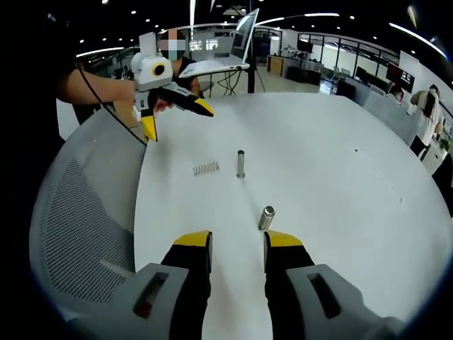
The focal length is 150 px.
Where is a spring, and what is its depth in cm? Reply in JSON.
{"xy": [211, 166], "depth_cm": 30.8}
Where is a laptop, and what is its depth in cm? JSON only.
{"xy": [235, 61], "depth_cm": 51.2}
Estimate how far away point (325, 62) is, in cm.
355.4
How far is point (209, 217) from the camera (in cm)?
22.8
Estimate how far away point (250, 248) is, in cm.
19.0
